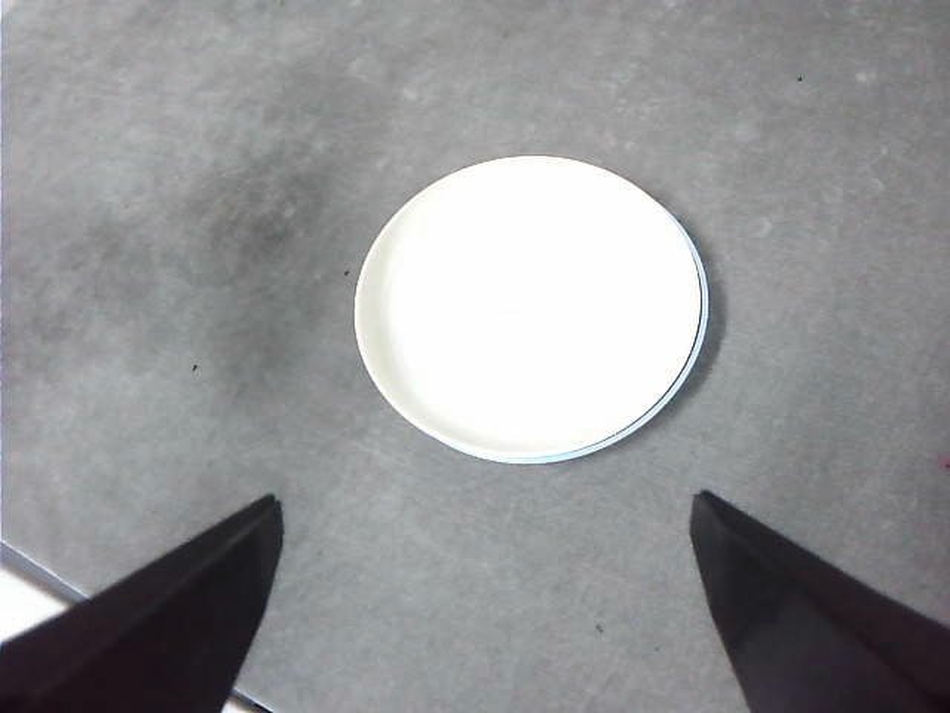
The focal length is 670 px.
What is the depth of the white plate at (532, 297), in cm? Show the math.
True size ≈ 20.1 cm
Opposite edges: (454, 448), (605, 171)
Size in the image = √((605 - 454)² + (448 - 171)²) = 315 px
Depth = focal length × true size / size in the image = 670 × 20.1 / 315 = 42.8 cm
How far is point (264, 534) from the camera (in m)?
0.114
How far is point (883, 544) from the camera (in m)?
0.327
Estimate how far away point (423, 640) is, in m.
0.352
